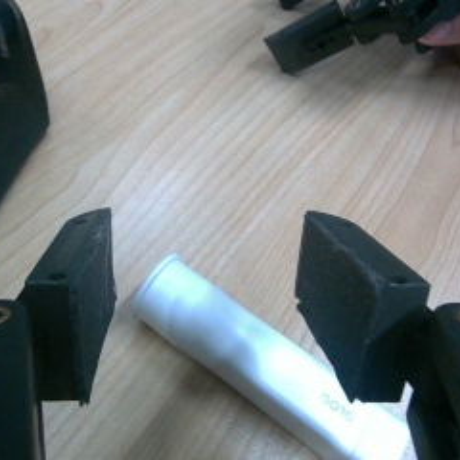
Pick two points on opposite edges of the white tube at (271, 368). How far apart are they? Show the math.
True size ≈ 2.2 cm
Opposite edges: (250, 399), (292, 341)
Size in pixels = √((292 − 250)² + (399 − 341)²) = 72 px
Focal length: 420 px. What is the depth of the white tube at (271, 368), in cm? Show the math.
Depth = focal length × true size ÷ size in pixels = 420 × 2.2 ÷ 72 = 12.8 cm
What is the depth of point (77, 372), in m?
0.077
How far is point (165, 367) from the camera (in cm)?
14.5
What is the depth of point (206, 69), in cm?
23.3
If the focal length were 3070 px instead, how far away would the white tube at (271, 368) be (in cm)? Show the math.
Depth = focal length × true size ÷ size in pixels = 3070 × 2.2 ÷ 72 = 93.8 cm
